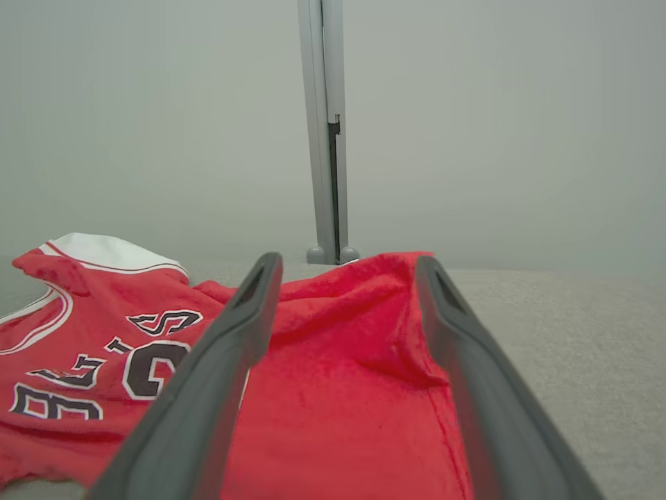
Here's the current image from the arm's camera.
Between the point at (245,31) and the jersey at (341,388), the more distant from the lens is the point at (245,31).
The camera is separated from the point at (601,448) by 7 inches.
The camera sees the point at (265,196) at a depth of 26 inches.
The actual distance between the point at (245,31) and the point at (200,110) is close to 6 inches.
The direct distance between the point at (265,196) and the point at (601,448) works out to 24 inches.
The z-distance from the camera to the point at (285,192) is 26 inches.
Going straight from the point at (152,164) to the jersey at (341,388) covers 25 inches.
